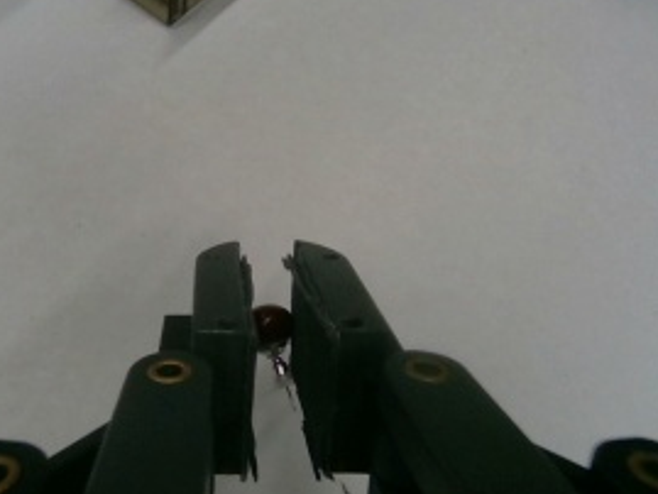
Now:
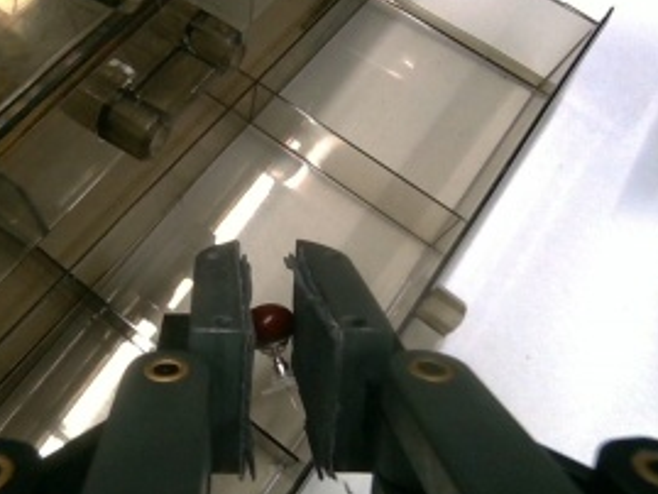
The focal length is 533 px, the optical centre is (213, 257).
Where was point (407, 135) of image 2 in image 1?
out of view
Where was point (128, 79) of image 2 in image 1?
out of view
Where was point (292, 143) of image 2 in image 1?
out of view
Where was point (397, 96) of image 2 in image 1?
out of view
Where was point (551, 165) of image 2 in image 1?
out of view
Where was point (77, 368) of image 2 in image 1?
out of view
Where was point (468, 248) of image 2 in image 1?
out of view
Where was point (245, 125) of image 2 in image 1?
out of view
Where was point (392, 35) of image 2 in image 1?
out of view
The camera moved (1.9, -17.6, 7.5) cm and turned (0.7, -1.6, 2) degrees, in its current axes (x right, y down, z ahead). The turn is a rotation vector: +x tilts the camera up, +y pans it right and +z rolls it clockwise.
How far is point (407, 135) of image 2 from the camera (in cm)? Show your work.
In image 1: out of view, so can't triangulate
Depth ≈ 16.3 cm
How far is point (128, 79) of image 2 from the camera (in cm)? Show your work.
In image 1: out of view, so can't triangulate
Depth ≈ 9.8 cm
